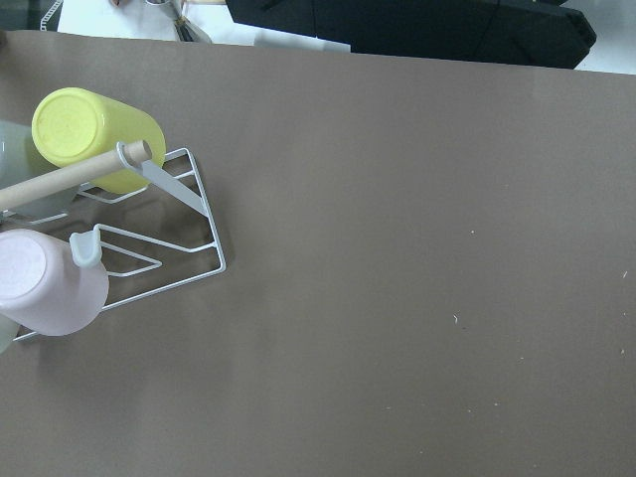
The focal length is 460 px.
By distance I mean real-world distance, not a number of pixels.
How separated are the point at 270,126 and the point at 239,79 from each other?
2.44 inches

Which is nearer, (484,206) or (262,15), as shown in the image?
(484,206)

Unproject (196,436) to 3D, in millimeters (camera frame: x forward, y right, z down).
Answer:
(440, -116, 186)

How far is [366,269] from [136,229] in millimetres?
236

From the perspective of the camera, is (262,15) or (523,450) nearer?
(523,450)

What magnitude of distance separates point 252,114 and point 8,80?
0.274 meters

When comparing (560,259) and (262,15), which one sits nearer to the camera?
(560,259)

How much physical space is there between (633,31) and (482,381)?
1.592 feet

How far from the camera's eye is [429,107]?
0.471 metres

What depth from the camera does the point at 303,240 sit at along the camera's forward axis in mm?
460

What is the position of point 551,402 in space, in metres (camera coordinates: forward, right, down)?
(0.425, 0.214, 0.149)

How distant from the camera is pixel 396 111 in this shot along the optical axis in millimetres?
472

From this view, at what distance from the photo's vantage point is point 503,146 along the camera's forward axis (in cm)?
46.1

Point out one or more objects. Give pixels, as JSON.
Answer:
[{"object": "cup rack", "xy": [118, 238]}]

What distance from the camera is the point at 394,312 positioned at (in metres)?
0.445

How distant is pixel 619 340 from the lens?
429 mm

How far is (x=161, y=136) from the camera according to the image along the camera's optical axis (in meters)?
0.394

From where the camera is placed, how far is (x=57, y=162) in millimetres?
320
